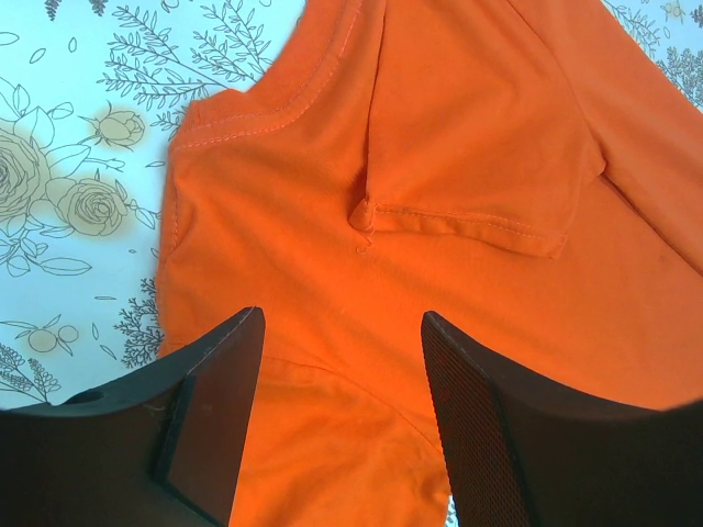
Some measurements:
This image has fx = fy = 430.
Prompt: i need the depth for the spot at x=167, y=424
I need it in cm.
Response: 7.3 cm

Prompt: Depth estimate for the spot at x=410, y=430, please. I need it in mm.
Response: 264 mm

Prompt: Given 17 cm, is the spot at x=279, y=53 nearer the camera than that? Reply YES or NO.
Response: NO

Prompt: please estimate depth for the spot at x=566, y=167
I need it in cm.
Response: 27.4 cm

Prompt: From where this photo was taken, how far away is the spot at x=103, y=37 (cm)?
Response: 19.4 cm

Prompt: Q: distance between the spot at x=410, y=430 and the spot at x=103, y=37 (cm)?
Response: 26.4 cm

